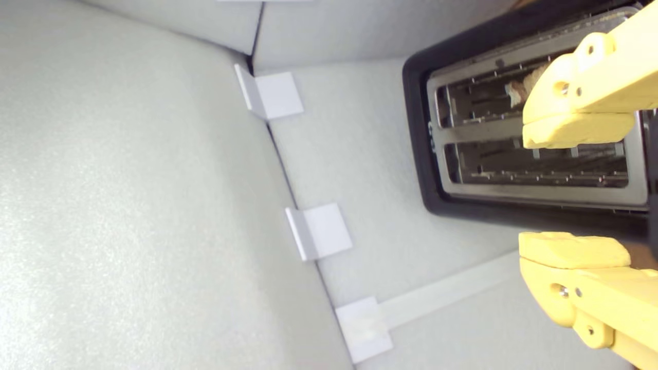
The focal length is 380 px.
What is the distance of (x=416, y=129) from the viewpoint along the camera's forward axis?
498 millimetres

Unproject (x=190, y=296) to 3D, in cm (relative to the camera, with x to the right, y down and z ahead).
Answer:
(-10.1, 8.3, 30.5)

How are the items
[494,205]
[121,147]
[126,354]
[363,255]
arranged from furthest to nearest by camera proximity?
1. [363,255]
2. [494,205]
3. [121,147]
4. [126,354]

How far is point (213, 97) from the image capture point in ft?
1.514

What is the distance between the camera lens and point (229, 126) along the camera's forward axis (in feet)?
1.502

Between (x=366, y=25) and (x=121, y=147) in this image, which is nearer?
(x=121, y=147)

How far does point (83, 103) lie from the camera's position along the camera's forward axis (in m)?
0.322

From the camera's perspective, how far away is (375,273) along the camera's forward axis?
0.513 m

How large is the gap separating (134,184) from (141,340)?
4.92 inches

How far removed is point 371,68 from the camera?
0.632 meters

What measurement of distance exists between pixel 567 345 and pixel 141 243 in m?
0.635

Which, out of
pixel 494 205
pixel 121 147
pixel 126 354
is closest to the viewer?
pixel 126 354

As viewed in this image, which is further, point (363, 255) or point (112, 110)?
point (363, 255)

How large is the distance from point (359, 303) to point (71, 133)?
0.363 m

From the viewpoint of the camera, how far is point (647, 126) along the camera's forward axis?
27.4 centimetres

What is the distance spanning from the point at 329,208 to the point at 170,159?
0.765 feet

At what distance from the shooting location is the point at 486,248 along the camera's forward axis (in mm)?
569

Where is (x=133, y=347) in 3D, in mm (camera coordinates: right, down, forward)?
(-122, 103, 257)

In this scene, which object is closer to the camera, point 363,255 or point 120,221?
point 120,221

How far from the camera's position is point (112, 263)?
27.4 centimetres

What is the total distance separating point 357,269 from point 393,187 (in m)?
0.137

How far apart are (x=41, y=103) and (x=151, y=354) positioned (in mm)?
206

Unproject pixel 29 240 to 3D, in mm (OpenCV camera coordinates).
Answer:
(-183, 30, 244)
